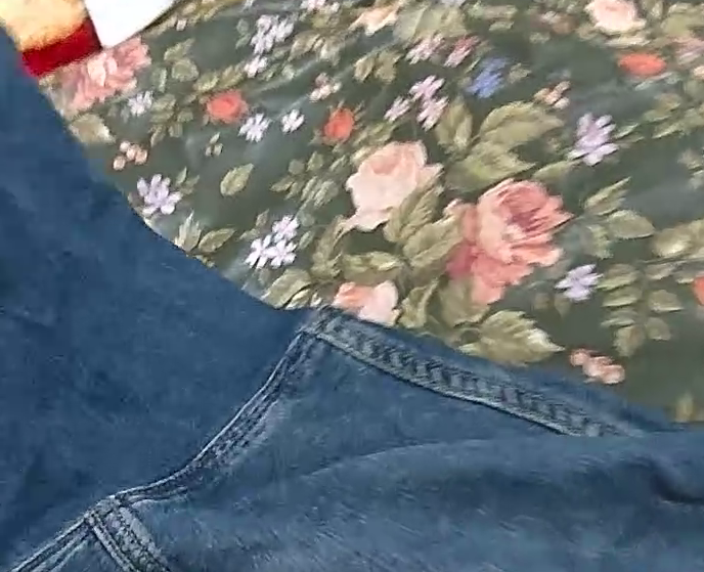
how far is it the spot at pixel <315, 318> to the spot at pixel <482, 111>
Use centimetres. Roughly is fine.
13 centimetres
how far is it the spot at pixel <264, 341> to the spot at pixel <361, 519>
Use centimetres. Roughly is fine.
9 centimetres
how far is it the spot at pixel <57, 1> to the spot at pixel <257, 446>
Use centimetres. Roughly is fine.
45 centimetres
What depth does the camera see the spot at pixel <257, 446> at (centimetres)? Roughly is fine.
21 centimetres
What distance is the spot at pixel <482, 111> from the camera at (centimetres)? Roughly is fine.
29 centimetres
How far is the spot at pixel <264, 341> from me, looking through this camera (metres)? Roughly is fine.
0.25 metres
